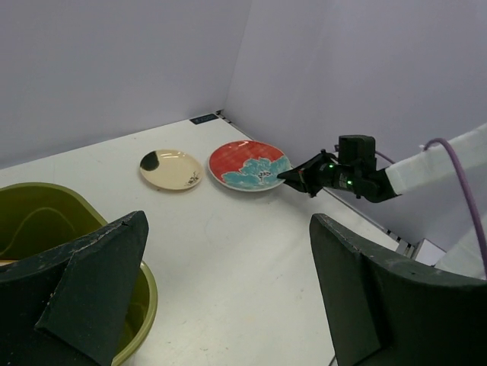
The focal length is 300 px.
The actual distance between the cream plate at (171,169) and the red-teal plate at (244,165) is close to 20.1 cm.
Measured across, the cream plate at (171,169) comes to 15.2 cm.
